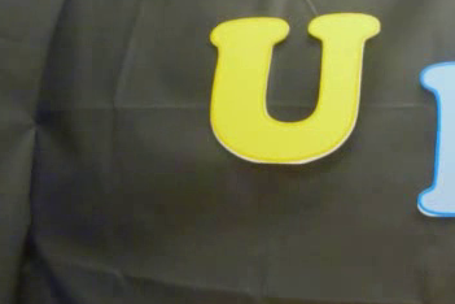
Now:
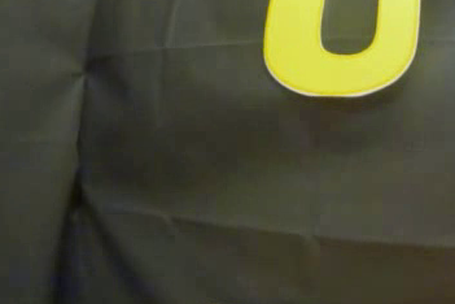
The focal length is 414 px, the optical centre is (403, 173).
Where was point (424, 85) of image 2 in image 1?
[365, 150]
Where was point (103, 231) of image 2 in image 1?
[58, 285]
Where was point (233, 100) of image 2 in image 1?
[182, 161]
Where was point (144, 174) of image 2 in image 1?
[96, 231]
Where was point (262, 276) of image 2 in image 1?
out of view
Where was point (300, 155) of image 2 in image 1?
[246, 217]
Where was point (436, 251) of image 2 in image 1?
out of view
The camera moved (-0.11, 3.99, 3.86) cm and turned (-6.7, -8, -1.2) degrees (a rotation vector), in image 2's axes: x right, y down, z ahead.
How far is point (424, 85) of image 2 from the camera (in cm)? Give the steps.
In image 1: (365, 150)
Lens distortion: too large to triangulate
Depth ≈ 72.4 cm
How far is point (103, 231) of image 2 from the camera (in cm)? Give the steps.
In image 1: (58, 285)
Lens distortion: too large to triangulate
Depth ≈ 81.3 cm
